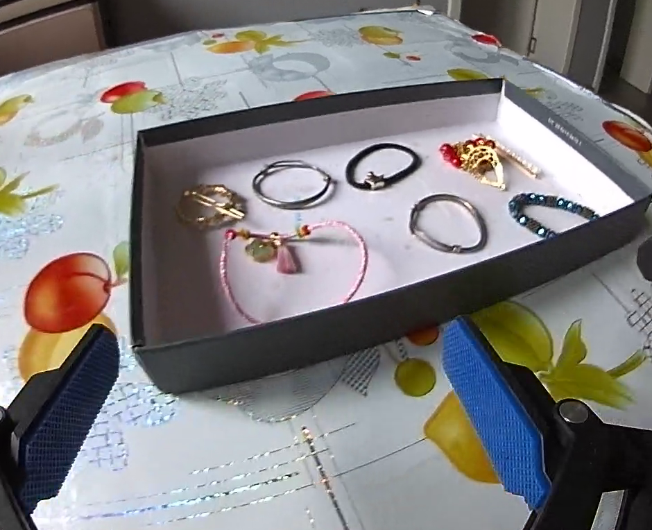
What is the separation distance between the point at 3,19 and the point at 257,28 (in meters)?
0.731

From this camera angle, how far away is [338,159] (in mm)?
292

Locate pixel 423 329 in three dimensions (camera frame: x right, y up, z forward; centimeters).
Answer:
(4.7, -3.1, 20.1)

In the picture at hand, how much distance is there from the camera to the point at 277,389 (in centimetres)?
18.0

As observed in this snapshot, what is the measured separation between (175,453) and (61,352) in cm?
8.2

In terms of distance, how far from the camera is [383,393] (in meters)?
0.180

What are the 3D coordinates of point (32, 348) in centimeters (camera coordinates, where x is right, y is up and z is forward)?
(-15.0, -4.9, 18.2)

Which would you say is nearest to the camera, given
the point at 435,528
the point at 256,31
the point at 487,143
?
the point at 435,528

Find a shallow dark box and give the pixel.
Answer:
(352,341)

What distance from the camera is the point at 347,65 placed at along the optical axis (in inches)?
16.89

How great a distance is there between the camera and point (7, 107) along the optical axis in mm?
387

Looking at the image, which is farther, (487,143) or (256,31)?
(256,31)

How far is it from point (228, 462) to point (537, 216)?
9.01 inches

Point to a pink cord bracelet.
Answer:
[293,261]

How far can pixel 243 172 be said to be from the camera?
0.281 metres

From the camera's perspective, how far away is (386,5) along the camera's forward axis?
4.515 feet

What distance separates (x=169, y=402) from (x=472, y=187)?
0.225 metres

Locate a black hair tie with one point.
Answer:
[383, 166]

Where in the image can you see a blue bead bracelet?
(553, 209)

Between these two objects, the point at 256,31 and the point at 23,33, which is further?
the point at 23,33

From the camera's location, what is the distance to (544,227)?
0.242 meters
